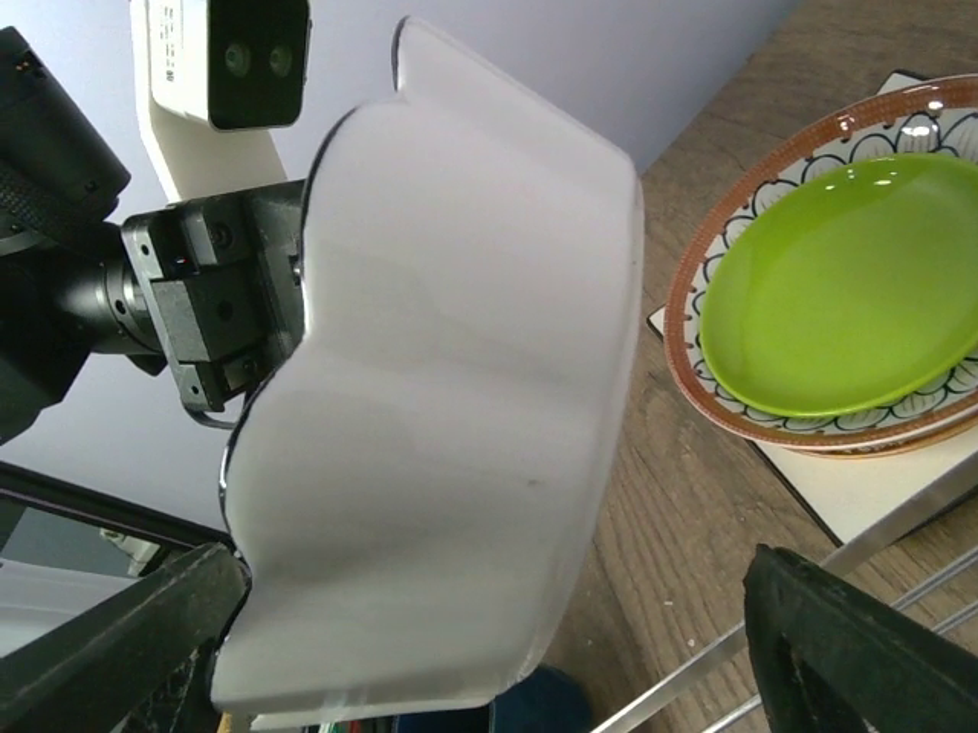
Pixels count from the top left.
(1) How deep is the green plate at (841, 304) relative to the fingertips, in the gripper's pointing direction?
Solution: About 22.3 centimeters.
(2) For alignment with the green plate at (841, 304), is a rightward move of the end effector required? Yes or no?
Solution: Yes.
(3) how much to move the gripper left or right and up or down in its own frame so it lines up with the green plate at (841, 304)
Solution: Right by 18.0 centimeters, down by 3.0 centimeters.
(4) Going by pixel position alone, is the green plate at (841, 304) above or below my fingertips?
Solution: Above.
